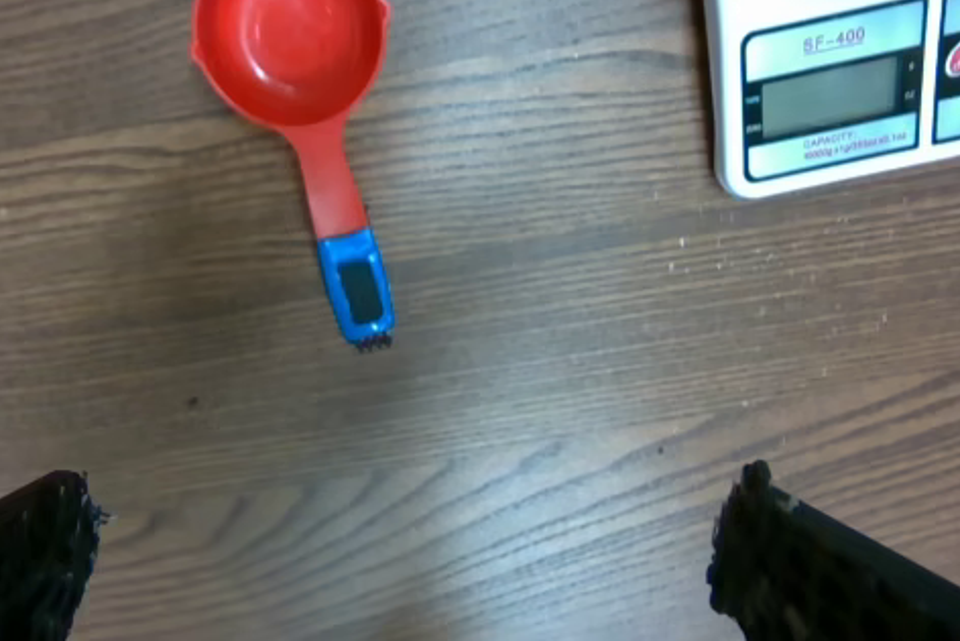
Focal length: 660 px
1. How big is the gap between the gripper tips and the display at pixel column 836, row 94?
23.5 centimeters
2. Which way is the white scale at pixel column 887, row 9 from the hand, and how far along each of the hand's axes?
right 16.7 centimeters, up 5.5 centimeters, forward 17.9 centimeters
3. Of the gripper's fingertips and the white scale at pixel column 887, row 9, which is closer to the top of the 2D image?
the white scale at pixel column 887, row 9
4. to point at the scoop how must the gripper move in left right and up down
left 4.6 centimeters, up 5.5 centimeters
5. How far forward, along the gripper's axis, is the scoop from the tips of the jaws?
18.5 centimeters
